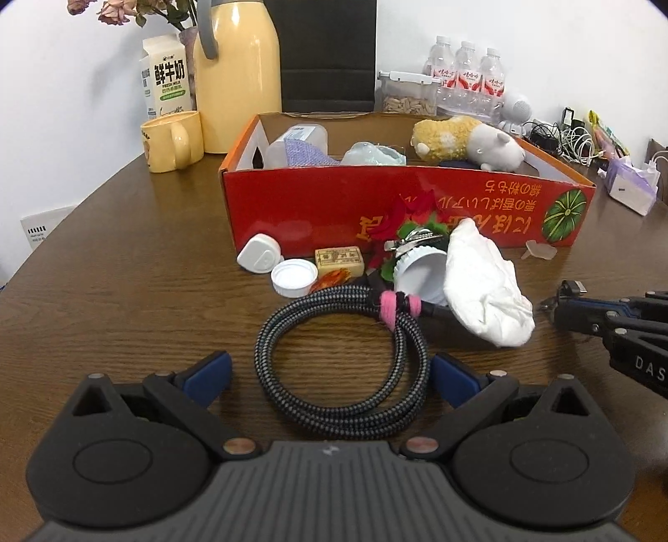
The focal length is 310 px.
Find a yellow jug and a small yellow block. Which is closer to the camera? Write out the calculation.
Yellow jug: at (237, 57), depth ≈ 34.5 cm
Small yellow block: at (342, 257), depth ≈ 20.9 cm
Compare the depths: 20.9 < 34.5
Closer: small yellow block
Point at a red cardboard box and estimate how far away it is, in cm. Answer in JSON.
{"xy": [309, 209], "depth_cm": 19.8}
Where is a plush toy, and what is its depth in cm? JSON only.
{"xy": [458, 138], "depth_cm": 31.9}
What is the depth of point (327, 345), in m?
0.167
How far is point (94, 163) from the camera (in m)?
0.638
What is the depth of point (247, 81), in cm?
37.5
